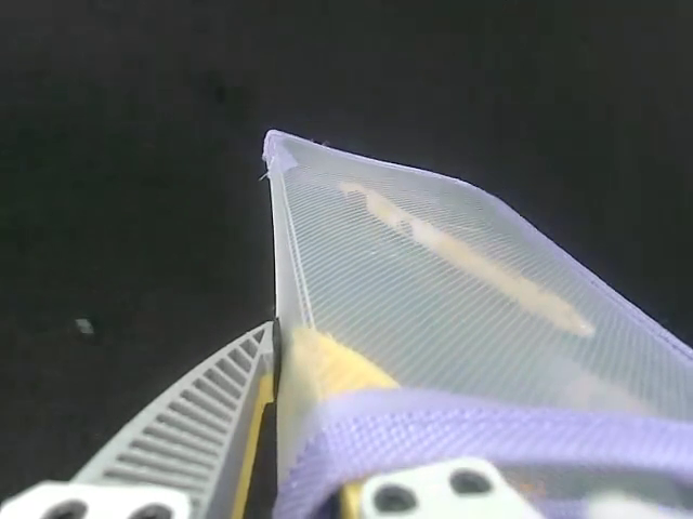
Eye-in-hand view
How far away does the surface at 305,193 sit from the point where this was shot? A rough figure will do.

Somewhere near 238 mm.

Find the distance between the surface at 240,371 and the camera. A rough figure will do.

Roughly 110 mm.

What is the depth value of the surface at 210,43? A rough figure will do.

Estimated at 262 mm.

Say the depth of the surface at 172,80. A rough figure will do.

258 mm, roughly.

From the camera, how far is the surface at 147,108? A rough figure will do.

Its depth is about 255 mm.

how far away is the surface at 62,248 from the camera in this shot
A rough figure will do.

Somewhere near 244 mm.

